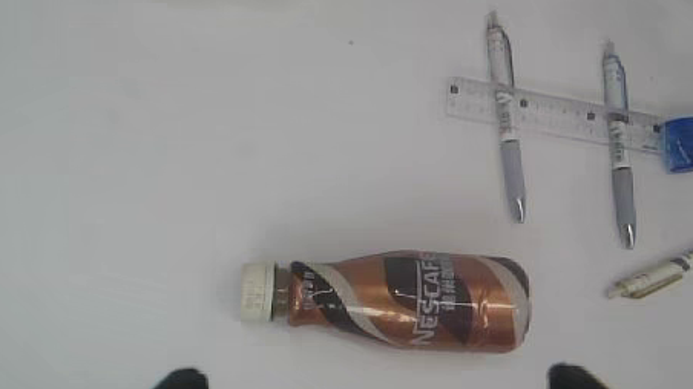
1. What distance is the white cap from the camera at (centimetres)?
41.4 cm
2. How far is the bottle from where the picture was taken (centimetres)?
41.4 cm
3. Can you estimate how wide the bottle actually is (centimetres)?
5.0 cm
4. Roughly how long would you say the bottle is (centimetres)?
16.0 cm
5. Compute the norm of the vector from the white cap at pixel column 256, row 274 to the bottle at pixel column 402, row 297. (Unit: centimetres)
8.1 cm
